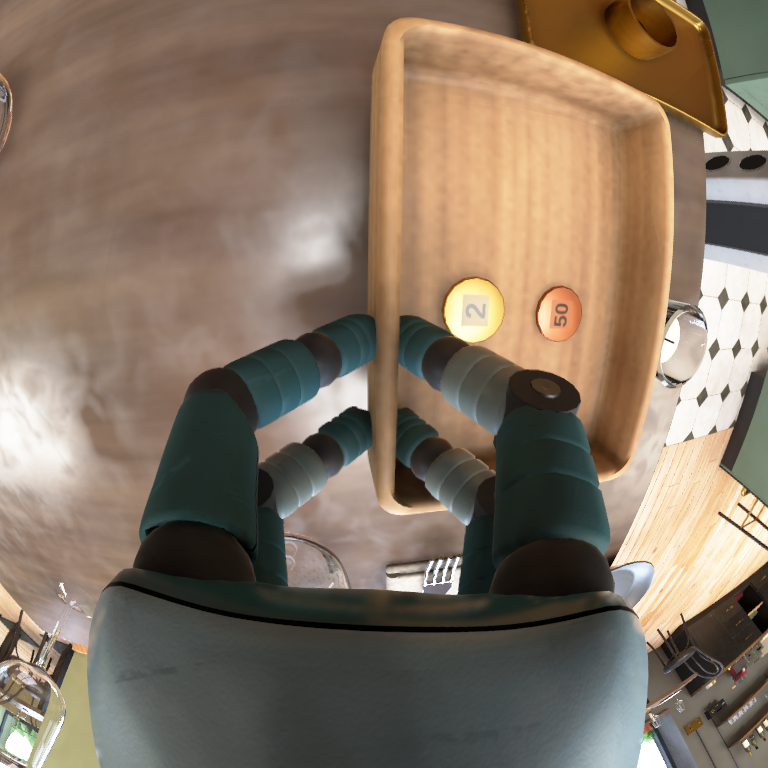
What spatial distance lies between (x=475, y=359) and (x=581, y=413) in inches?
4.10

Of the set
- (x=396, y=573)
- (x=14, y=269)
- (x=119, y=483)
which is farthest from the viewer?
(x=396, y=573)

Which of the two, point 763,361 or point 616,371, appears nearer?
point 616,371

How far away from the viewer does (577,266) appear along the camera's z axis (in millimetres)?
134

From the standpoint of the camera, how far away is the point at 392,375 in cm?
10.7

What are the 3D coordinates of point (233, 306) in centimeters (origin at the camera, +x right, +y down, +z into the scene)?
(-7.5, -3.9, 17.0)

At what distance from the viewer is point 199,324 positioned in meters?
0.17

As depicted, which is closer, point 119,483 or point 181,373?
point 181,373

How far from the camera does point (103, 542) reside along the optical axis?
0.733 feet

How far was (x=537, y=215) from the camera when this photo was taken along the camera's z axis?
0.12m

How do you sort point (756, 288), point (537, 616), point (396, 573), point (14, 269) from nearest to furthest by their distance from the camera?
point (537, 616)
point (14, 269)
point (396, 573)
point (756, 288)

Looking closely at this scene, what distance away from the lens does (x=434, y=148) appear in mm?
112

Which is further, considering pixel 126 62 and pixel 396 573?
pixel 396 573

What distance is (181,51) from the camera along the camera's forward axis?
4.36 inches

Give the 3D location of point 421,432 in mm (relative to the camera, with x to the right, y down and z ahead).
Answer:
(13, 16, 122)

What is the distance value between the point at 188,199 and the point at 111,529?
9.87 inches

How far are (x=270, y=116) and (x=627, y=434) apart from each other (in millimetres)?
222

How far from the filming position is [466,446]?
154 mm

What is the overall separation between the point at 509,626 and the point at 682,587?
145.26 inches

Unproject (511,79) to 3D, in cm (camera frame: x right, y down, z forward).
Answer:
(4.8, -11.5, 9.8)

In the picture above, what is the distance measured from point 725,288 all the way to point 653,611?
9.050 ft

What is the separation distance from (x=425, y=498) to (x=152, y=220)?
0.599 feet

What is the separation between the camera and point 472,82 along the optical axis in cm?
10.2
